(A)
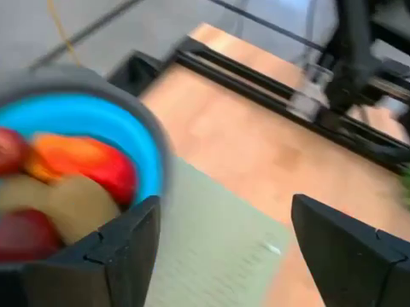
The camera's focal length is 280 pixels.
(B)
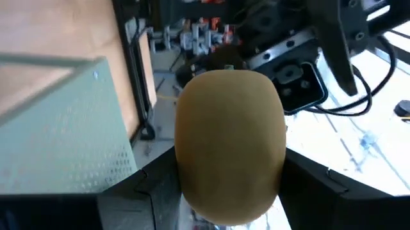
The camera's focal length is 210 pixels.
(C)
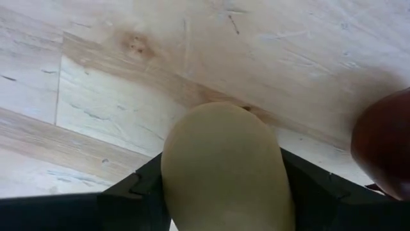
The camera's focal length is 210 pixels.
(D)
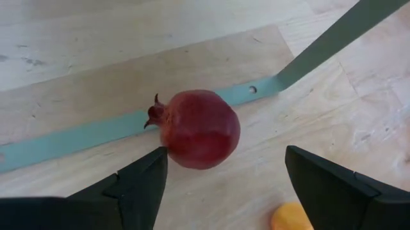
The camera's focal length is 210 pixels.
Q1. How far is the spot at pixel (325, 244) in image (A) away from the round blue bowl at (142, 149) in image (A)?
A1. Approximately 22.4 cm.

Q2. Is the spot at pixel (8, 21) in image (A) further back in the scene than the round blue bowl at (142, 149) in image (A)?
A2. yes

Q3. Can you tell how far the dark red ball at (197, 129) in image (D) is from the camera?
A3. Depth: 10.4 cm.

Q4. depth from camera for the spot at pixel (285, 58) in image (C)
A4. 8.3 cm or so.

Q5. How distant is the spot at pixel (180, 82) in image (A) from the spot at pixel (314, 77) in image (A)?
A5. approx 31.7 cm

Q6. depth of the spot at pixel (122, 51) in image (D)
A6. About 15.0 cm from the camera.

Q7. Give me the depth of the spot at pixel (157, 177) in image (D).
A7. About 8.8 cm from the camera.

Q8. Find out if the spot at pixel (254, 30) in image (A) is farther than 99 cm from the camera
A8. yes

